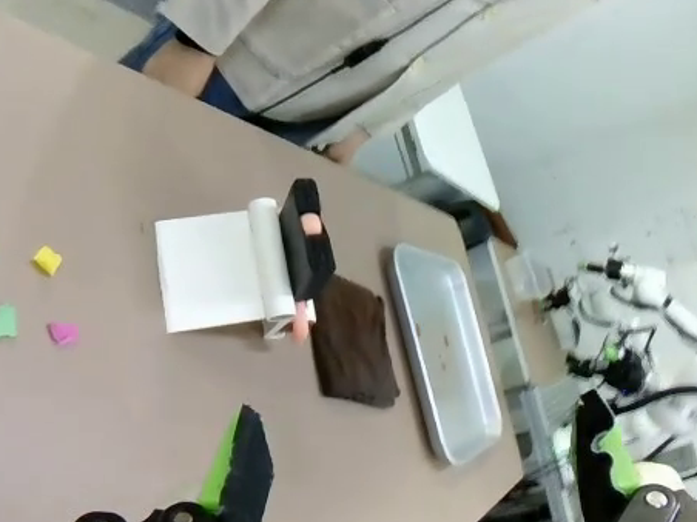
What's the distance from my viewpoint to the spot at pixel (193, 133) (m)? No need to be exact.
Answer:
0.57 meters
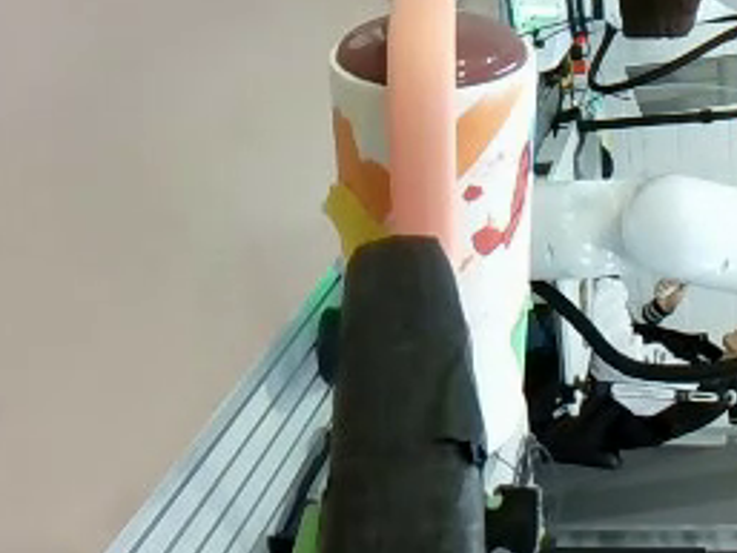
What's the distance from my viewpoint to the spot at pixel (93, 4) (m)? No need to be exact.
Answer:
0.41 meters
